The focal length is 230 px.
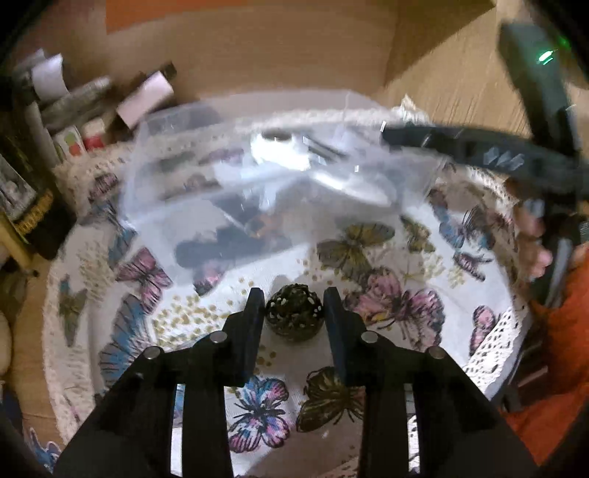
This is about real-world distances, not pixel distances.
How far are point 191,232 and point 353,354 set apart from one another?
0.094 m

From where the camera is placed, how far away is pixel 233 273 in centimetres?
15.2

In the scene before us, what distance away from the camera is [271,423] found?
0.306ft

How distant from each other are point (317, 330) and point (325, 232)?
0.080 m

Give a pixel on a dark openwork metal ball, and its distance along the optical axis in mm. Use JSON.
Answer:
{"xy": [295, 313], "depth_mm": 115}

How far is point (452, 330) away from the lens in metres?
0.133

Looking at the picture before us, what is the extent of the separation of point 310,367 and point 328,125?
0.331m

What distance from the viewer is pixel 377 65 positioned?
0.352m

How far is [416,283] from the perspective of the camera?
6.30 inches

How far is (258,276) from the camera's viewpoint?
153 millimetres

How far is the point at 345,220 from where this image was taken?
0.581 feet

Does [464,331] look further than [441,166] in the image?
No

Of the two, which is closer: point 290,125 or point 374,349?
point 374,349

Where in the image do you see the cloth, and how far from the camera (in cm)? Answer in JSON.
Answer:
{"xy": [368, 257], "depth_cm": 17.2}

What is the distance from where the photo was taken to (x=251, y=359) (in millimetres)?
76

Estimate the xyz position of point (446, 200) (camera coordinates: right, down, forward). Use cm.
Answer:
(19.3, -4.7, 23.8)

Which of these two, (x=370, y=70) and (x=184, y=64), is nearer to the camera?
(x=184, y=64)

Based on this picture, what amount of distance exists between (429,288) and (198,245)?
0.172 m

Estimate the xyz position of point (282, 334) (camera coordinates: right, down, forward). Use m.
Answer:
(-0.007, 0.054, 0.119)
